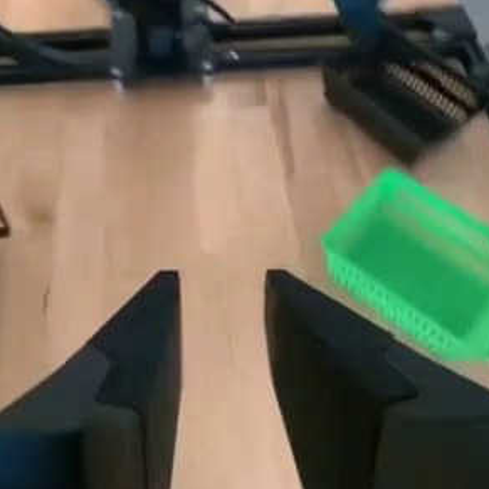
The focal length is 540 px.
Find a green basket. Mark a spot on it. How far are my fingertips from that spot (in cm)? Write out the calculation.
Where the fingertips would meet: at (225, 295), depth ≈ 10.9 cm
Green basket: at (425, 264), depth ≈ 49.1 cm
Ahead = object depth − fingertip depth = 49.1 − 10.9 = 38.2 cm
Right of the fingertips ≈ 22.2 cm
Down from the fingertips ≈ 3.7 cm
Straight-line distance = √(ahead² + right² + down²) = √(38.2² + 22.2² + 3.7²) = 44.3 cm
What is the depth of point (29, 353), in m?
0.46
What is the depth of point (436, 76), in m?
0.58
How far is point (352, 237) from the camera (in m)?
0.49
